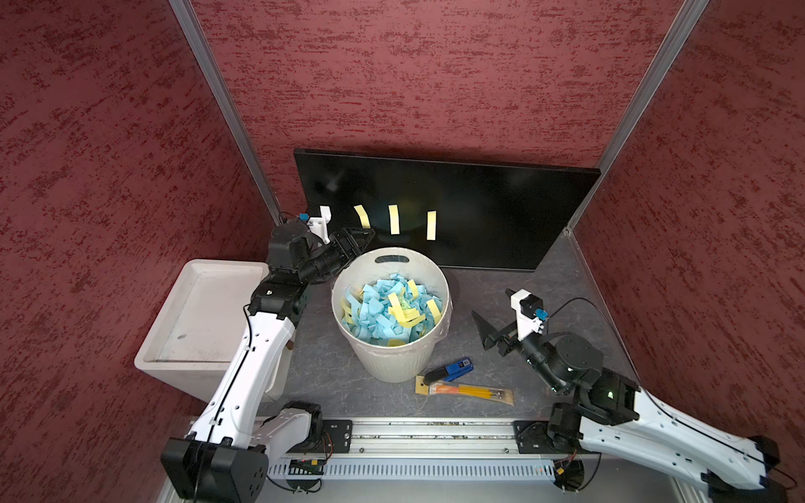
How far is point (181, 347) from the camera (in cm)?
65.4
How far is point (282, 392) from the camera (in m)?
0.821
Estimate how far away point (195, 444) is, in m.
0.375
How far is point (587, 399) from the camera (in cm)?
49.4
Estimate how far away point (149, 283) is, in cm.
64.9
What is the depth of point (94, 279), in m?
0.536
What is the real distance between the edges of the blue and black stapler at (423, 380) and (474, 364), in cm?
15.3
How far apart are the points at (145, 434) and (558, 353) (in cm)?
84.8
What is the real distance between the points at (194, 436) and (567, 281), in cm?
106.9
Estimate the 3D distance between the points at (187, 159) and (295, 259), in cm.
48.5
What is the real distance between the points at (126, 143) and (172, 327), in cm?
39.3
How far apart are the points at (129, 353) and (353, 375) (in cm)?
49.1
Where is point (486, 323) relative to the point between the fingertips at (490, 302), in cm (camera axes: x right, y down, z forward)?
-2.4, 3.2, -5.9
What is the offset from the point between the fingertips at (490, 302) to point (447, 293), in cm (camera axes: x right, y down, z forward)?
-9.1, -1.6, 2.3
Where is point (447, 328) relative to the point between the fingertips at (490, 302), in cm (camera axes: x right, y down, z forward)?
-9.1, 6.3, 1.9
